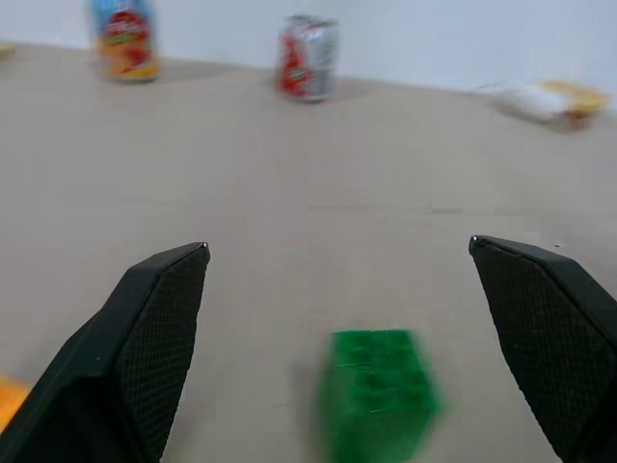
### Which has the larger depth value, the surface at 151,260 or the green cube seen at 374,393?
The green cube seen at 374,393 is deeper.

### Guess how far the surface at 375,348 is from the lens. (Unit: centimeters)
That's 14.0 centimeters.

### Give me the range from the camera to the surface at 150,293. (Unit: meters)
The depth is 0.069 meters.

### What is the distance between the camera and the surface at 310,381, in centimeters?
The depth is 15.8 centimeters.

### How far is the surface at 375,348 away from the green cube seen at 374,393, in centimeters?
It comes to 1.7 centimeters.

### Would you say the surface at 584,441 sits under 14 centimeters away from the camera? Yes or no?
Yes.

